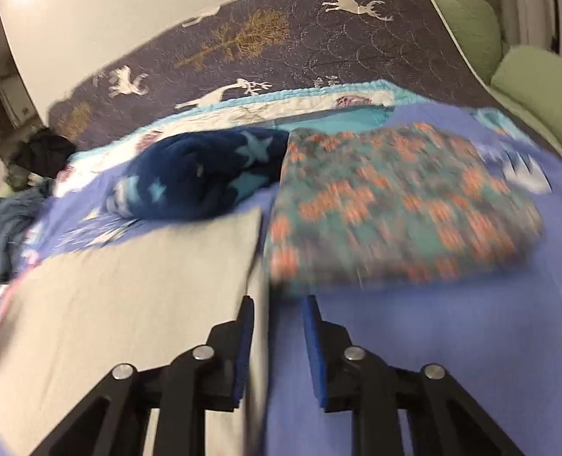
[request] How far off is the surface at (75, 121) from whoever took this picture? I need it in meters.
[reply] 0.953
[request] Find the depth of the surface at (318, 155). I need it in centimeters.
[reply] 27.7
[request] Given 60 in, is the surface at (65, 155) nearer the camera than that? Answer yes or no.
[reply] yes
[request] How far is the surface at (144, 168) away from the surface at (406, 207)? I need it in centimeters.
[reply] 26.2
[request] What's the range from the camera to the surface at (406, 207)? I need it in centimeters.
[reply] 17.5
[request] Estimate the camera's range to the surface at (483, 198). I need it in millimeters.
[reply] 162
